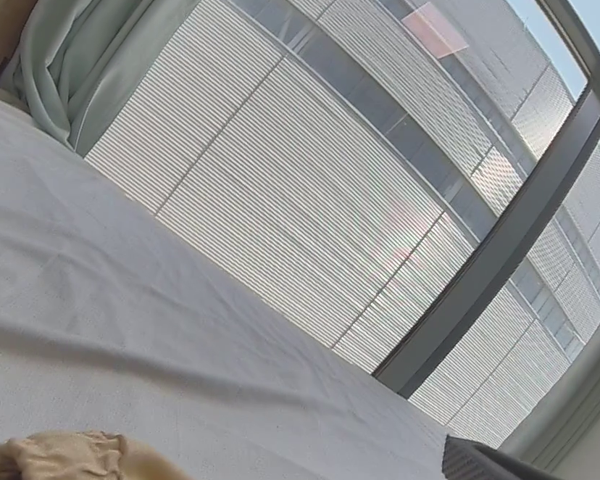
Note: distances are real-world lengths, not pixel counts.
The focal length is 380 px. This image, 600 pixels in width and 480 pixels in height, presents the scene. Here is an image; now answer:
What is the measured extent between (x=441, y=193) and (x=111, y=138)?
109.6cm

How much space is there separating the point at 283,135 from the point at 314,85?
18.3 centimetres

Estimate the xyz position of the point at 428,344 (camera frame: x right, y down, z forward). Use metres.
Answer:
(0.478, 0.377, 1.321)

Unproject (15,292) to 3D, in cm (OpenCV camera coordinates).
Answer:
(-25.0, 4.5, 27.3)

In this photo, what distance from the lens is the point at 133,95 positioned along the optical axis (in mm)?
956

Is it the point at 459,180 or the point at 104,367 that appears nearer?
the point at 104,367

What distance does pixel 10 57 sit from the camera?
720 millimetres

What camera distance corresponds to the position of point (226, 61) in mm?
1011

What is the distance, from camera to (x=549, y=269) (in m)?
1.40

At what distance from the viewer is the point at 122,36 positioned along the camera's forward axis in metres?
0.79

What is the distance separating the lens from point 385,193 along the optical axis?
1.24m

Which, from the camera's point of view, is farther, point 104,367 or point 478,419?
point 478,419

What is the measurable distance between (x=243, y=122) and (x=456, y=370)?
119.3 cm

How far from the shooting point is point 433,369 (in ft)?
4.29

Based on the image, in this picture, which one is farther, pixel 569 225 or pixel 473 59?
pixel 569 225

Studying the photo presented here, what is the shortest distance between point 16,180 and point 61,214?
0.09 meters

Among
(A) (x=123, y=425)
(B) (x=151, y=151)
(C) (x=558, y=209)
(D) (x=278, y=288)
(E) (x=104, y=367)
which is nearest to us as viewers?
(A) (x=123, y=425)

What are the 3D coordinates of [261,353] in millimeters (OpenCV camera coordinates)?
(-66, 197, 633)

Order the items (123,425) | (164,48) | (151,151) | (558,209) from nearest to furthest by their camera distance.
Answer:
(123,425)
(164,48)
(151,151)
(558,209)

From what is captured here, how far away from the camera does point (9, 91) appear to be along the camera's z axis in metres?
0.72

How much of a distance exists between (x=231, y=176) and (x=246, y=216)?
129 mm

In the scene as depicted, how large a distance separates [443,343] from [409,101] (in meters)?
0.85

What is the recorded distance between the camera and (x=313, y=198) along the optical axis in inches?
46.40
